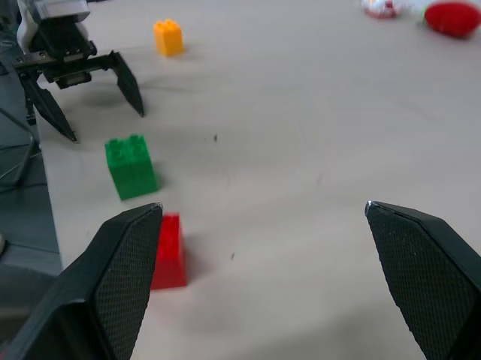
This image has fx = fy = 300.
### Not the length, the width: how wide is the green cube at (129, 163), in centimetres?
3.0 centimetres

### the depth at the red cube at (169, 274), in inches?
6.7 inches

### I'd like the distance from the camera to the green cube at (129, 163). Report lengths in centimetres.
21.6 centimetres

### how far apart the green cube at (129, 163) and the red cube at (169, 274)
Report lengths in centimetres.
9.0 centimetres

